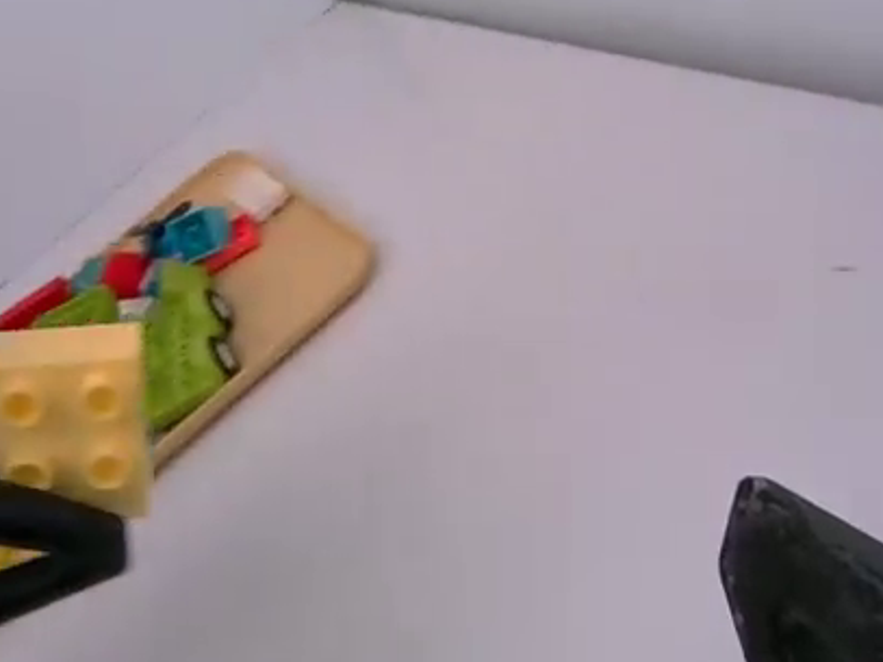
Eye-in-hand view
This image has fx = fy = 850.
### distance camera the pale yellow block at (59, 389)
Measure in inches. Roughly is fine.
7in.

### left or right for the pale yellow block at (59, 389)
Left.

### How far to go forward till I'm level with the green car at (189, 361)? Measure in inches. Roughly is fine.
13in.

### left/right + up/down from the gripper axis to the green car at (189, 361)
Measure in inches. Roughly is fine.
Left 3in, down 8in.

